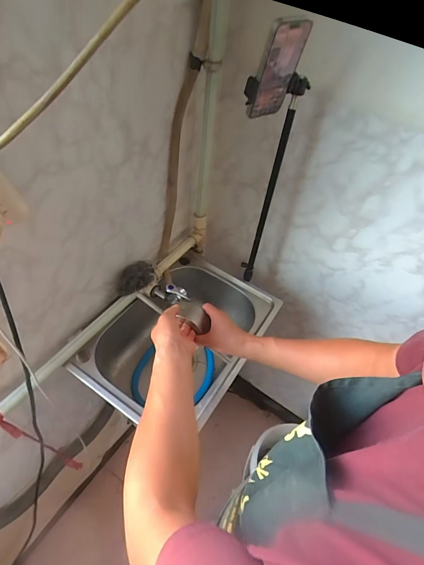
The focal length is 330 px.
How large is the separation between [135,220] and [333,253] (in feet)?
1.627

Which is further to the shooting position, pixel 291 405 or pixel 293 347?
pixel 291 405

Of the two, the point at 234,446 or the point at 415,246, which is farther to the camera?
the point at 234,446

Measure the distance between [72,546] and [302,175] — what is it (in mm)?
1435

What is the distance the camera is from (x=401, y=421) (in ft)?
0.930

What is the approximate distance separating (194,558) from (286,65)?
2.014ft

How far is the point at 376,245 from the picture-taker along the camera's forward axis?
0.752 metres

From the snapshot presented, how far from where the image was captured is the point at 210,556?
0.236 m

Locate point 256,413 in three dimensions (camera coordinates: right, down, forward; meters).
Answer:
(0.189, 0.563, 1.403)

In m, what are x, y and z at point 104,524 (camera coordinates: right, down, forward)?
(-0.397, 0.892, 1.207)

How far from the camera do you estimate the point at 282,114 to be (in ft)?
1.952

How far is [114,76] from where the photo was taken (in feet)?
1.746

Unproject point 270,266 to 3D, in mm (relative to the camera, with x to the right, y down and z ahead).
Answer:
(177, -48, 990)

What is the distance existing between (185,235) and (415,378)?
0.710 metres

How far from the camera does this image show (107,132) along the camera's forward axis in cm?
54.6

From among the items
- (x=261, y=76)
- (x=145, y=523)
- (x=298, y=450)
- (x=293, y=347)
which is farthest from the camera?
(x=293, y=347)

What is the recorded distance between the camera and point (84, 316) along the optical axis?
749mm

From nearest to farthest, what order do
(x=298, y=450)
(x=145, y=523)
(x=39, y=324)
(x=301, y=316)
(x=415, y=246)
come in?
1. (x=145, y=523)
2. (x=298, y=450)
3. (x=39, y=324)
4. (x=415, y=246)
5. (x=301, y=316)

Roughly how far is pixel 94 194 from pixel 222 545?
540 millimetres

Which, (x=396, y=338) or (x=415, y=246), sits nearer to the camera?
(x=415, y=246)

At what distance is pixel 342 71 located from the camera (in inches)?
24.03

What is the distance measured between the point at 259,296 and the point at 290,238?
0.585ft

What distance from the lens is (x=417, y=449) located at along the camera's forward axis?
209 millimetres
